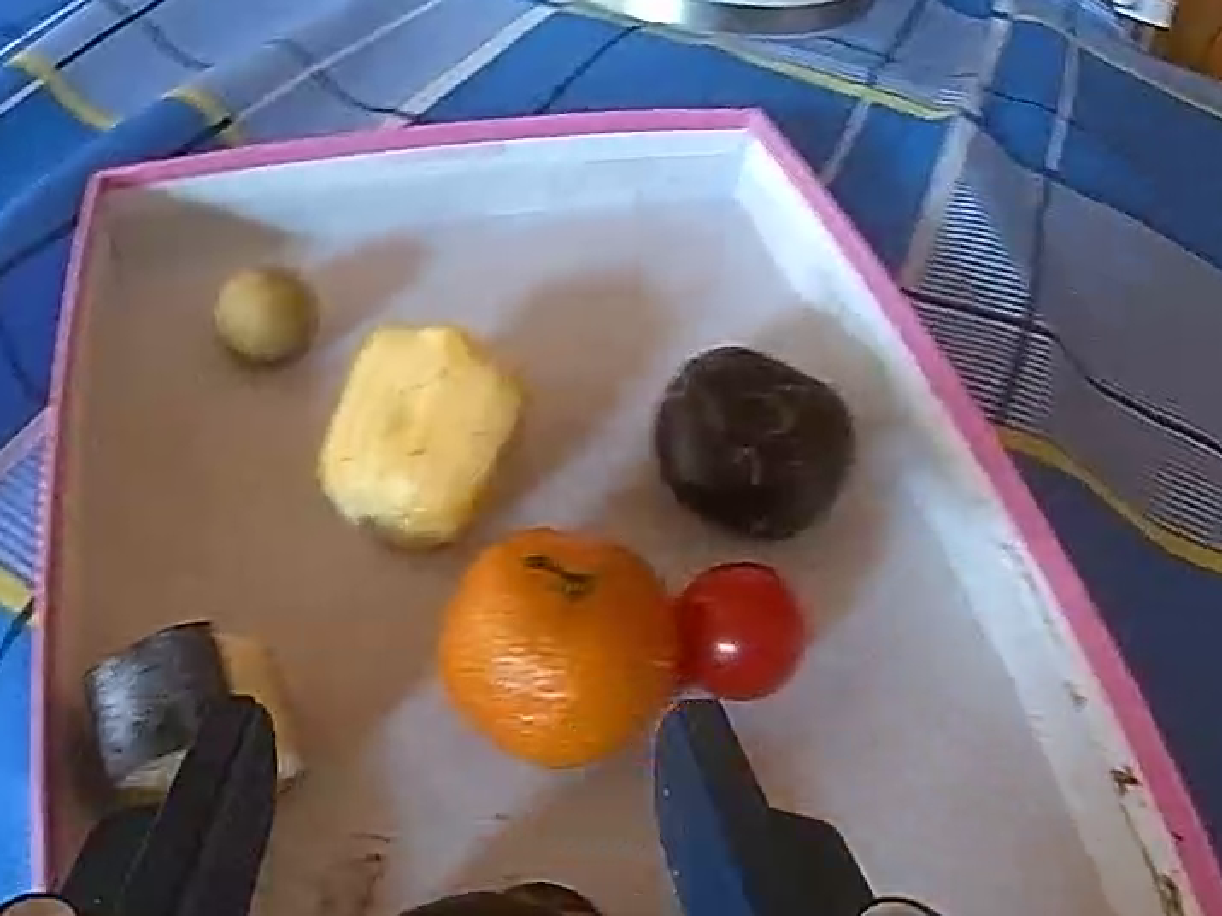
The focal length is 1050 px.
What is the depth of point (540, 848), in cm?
17.4
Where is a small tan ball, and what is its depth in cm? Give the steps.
Pixel: (265, 317)
Edges: (212, 317), (318, 317)
Apparent span = 318 - 212 = 106 px
Physical span: about 2.5 cm
Depth = focal length * physical span / apparent span = 1050 * 2.5 / 106 = 24.8 cm
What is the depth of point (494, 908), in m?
0.146
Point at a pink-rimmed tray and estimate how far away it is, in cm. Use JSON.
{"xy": [925, 651], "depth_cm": 19.9}
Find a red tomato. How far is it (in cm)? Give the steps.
Pixel: (739, 633)
Edges: (738, 562), (744, 699)
Apparent span = sqrt((744 - 738)^2 + (699 - 562)^2) = 137 px
Physical span: about 2.5 cm
Depth = focal length * physical span / apparent span = 1050 * 2.5 / 137 = 19.2 cm
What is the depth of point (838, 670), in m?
0.197
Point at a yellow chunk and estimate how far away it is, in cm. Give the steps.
Pixel: (417, 433)
Edges: (374, 536), (463, 329)
Apparent span = sqrt((463 - 374)^2 + (536 - 329)^2) = 225 px
Physical span: about 4.6 cm
Depth = focal length * physical span / apparent span = 1050 * 4.6 / 225 = 21.5 cm
